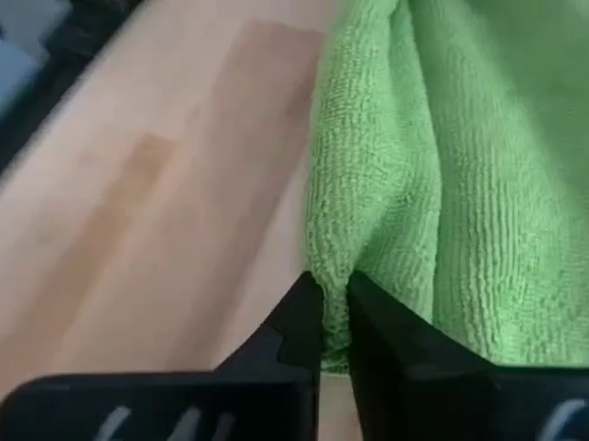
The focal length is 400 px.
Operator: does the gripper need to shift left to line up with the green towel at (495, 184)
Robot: No.
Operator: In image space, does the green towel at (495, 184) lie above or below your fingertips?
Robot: Above.
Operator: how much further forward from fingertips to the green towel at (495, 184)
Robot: Approximately 1.6cm.
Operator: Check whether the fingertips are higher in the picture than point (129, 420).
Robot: Yes.
